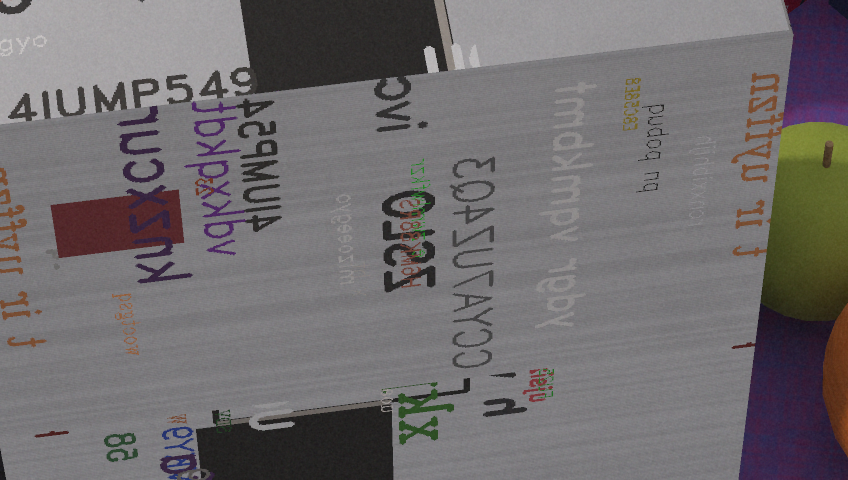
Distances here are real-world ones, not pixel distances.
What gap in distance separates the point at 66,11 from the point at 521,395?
0.526 ft

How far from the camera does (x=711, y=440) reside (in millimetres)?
850

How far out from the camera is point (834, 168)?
1.019 metres

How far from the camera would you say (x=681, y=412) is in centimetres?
83.7

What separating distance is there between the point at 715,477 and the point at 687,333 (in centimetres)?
6.7

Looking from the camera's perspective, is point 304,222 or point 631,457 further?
point 631,457

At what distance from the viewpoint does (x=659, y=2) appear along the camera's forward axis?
0.731 metres

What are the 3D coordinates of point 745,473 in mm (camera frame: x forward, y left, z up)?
(1021, -96, -70)

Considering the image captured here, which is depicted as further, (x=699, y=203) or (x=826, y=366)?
(x=826, y=366)

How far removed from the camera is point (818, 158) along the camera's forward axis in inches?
40.20

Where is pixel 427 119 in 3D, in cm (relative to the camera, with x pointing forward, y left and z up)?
(73.1, -0.1, 2.6)

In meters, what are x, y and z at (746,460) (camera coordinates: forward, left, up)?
(1.024, -0.097, -0.066)

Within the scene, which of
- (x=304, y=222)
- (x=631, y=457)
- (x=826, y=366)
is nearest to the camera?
(x=304, y=222)

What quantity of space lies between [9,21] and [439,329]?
131mm

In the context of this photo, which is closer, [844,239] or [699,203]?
[699,203]

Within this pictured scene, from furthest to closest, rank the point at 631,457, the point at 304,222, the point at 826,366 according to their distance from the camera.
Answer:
the point at 826,366
the point at 631,457
the point at 304,222

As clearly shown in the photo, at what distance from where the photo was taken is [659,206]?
76.8 cm

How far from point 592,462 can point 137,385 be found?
0.407 ft

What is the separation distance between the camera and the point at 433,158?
29.20 inches

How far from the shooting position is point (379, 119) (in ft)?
2.389

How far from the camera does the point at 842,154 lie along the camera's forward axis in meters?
1.022

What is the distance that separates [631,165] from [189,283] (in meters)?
0.102

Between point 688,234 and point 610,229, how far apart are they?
19 millimetres
